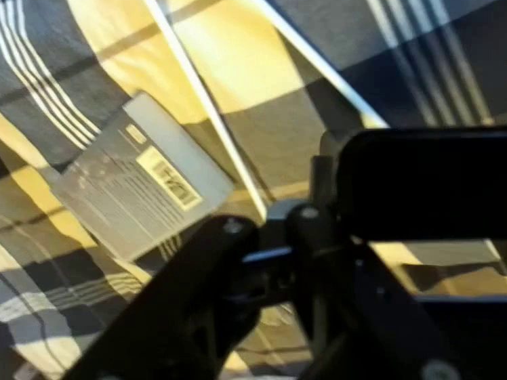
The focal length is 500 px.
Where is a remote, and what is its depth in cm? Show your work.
Location: (461, 183)
Edge pixels: (459, 128), (462, 239)
Apparent span = √((462 - 459)² + (239 - 128)²) = 111 px
True span ≈ 2.3 cm
Distance = focal length × true span / apparent span = 500 × 2.3 / 111 = 10.4 cm
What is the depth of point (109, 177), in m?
0.427
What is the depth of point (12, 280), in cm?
88.0
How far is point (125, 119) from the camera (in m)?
0.382
